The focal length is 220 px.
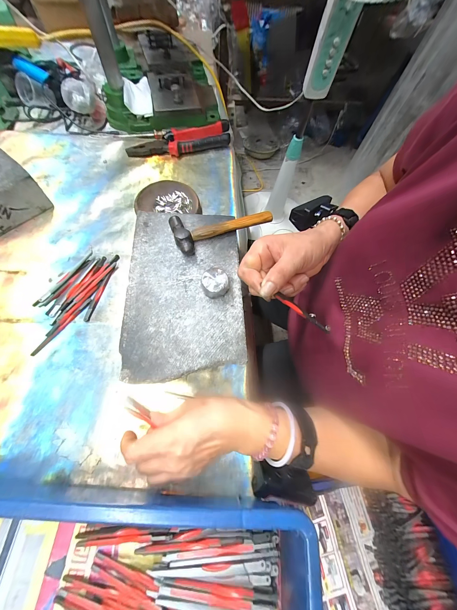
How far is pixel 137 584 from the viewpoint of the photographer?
207 mm

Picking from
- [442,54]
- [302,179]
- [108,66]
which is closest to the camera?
[108,66]

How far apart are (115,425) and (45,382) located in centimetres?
11.2

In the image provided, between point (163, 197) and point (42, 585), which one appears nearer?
point (42, 585)

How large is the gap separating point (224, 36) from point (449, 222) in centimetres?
113.6

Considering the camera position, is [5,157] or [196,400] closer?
[196,400]

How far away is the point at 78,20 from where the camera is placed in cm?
59.1

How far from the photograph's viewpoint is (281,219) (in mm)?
1011

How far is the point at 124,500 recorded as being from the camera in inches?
9.44

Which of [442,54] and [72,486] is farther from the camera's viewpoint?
[442,54]

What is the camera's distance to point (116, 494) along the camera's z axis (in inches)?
9.59

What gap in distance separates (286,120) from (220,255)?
4.891 ft

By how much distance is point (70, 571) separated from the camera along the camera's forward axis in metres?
0.219

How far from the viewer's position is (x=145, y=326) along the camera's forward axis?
0.266m

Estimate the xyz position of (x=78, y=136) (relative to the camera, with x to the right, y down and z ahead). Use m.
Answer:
(-0.327, -0.365, 0.472)

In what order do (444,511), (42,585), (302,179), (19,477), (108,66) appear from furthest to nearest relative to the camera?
(302,179), (108,66), (19,477), (42,585), (444,511)

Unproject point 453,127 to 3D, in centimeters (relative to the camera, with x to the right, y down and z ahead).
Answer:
(19.4, -15.3, 18.7)

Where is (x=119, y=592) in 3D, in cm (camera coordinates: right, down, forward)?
(-10.5, 27.5, 20.7)

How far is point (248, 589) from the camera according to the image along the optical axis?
0.646 feet

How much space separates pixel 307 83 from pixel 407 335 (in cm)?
75.3

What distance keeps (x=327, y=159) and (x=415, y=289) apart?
5.047 feet

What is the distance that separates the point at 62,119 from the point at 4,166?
25.6 centimetres

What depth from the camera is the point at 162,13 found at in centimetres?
67.6
